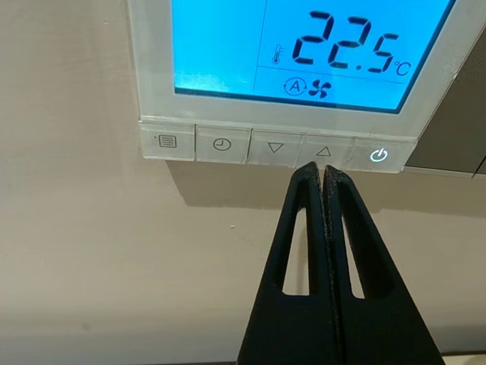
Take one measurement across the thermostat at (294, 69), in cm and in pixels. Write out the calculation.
True span ≈ 8.6 cm
Edges: (135, 69), (458, 69)
Span in the image = 458 − 135 = 323 px
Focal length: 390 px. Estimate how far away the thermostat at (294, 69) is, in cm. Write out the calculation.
Depth = focal length × true span ÷ span in the image = 390 × 8.6 ÷ 323 = 10.4 cm
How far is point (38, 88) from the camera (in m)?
0.119
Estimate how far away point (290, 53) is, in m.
0.101
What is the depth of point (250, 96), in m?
0.109
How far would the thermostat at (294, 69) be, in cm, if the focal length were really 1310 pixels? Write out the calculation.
Depth = focal length × true span ÷ span in the image = 1310 × 8.6 ÷ 323 = 34.9 cm
